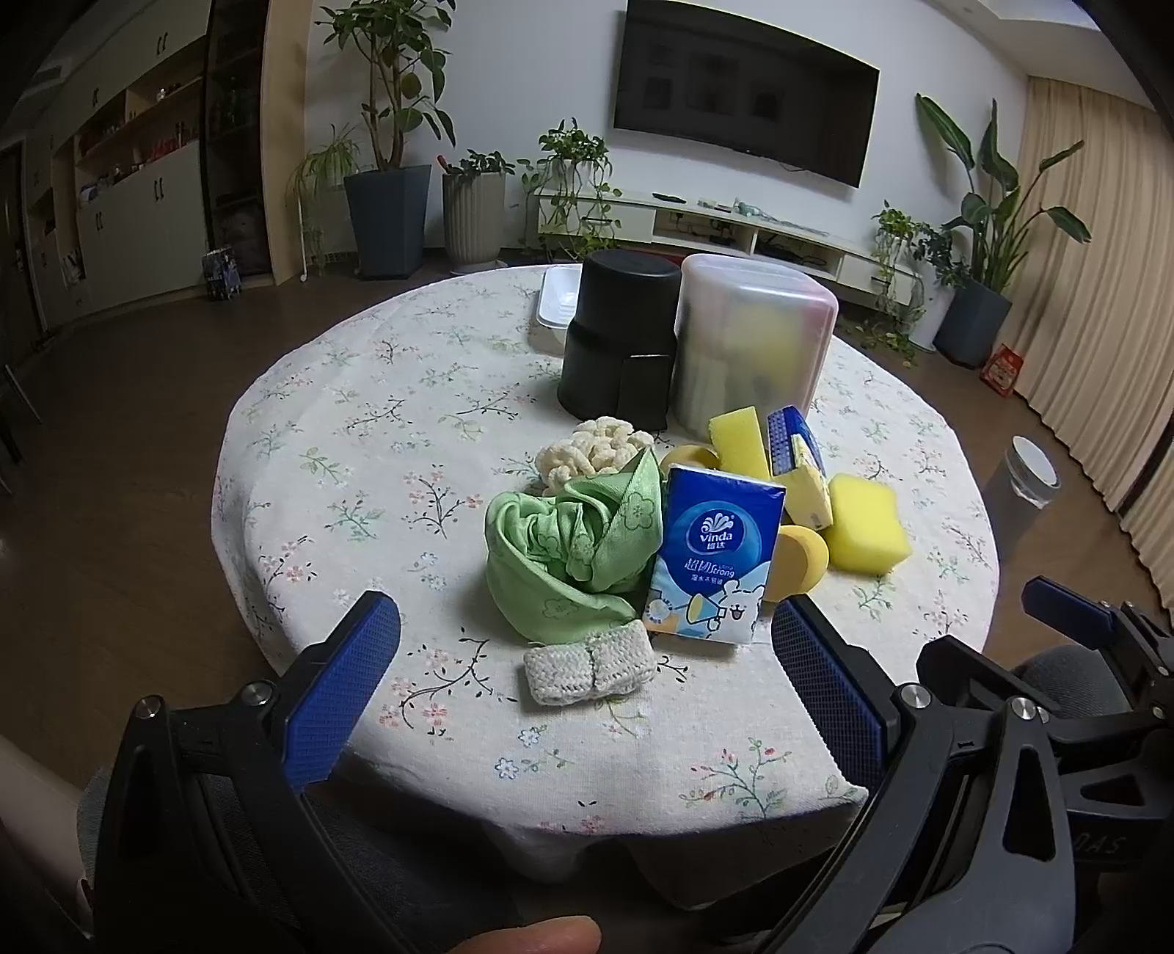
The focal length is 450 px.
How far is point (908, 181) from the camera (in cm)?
165.4
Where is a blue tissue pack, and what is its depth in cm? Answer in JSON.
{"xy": [711, 568], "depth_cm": 18.4}
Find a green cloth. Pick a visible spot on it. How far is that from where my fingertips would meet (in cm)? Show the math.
Where the fingertips would meet: pixel (582, 587), depth ~ 13.1 cm
Green cloth: pixel (569, 551), depth ~ 17.4 cm
Ahead = object depth - fingertip depth = 17.4 - 13.1 = 4.3 cm
Right of the fingertips ~ -0.5 cm
Down from the fingertips ~ -0.3 cm
Total distance = sqrt(ahead**2 + right**2 + down**2) = sqrt(4.3**2 + (-0.5)**2 + (-0.3)**2) = 4.3 cm
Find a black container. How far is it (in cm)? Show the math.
Location: (621, 339)
Opposite edges: (568, 329), (676, 346)
Apparent size = sqrt((676 - 568)**2 + (346 - 329)**2) = 109 px
True size ~ 7.6 cm
Distance from the camera = focal length * true size / apparent size = 450 * 7.6 / 109 = 31.4 cm
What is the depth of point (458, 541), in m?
0.234
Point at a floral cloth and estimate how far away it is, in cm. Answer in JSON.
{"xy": [365, 455], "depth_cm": 27.7}
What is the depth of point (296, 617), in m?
0.182
